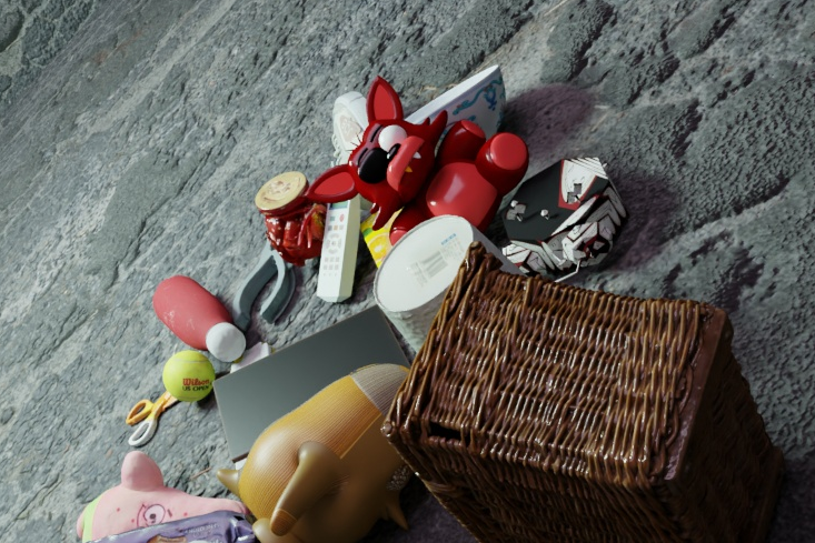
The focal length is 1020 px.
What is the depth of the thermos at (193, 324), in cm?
132.1
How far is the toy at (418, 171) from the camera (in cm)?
107.5
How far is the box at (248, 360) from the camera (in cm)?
117.4
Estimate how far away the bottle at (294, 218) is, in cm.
126.3
